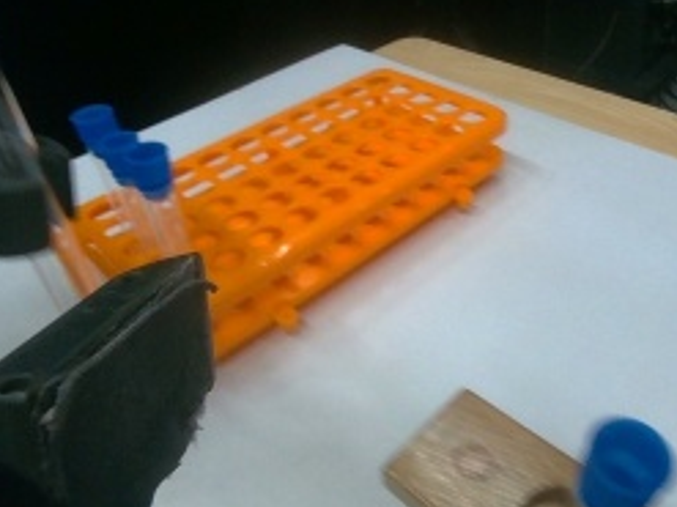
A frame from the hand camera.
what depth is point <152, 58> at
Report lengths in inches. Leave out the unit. 45.1
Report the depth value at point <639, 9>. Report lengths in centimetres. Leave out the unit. 132.5
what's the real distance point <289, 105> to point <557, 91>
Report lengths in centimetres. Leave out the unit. 23.8
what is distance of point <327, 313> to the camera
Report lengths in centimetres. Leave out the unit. 32.4
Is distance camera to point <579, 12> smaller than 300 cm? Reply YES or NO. YES
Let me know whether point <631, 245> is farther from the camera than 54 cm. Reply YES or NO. NO
